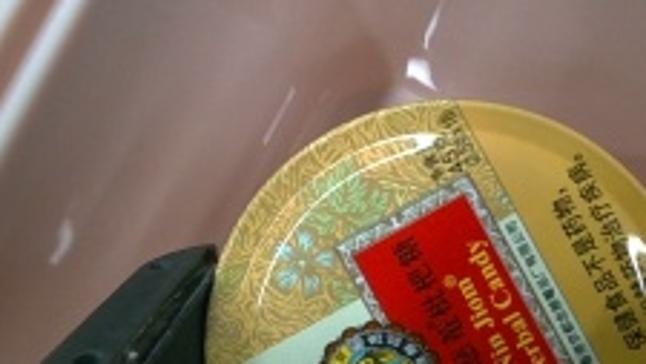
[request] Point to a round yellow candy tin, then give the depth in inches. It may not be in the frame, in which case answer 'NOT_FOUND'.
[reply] (452, 345), 3 in
